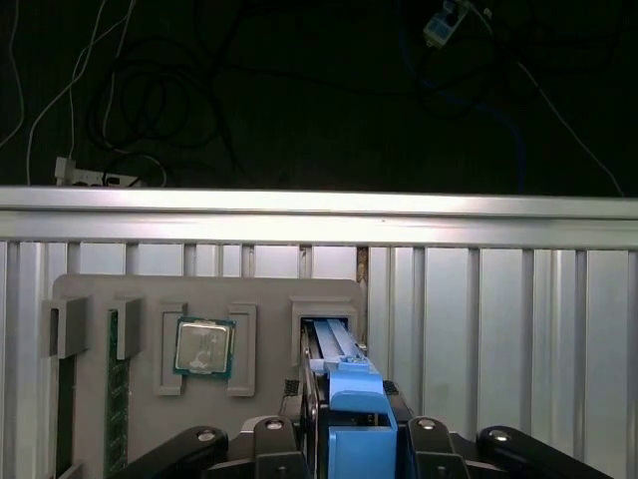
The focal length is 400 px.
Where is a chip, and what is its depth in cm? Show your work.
Pixel: (204, 347)
Endpoints: (175, 345), (233, 349)
Apparent size = √((233 - 175)² + (349 - 345)²) = 58 px
Real size ≈ 3.6 cm
Distance from the camera = focal length · real size / apparent size = 400 · 3.6 / 58 = 24.8 cm
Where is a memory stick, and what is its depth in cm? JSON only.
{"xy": [118, 390], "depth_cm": 24.3}
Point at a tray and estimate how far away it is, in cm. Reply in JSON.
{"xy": [141, 289], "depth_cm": 25.8}
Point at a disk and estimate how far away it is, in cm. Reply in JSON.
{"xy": [334, 344], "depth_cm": 18.0}
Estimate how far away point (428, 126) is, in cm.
111.8
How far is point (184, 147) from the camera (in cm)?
107.9
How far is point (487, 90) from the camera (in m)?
1.129
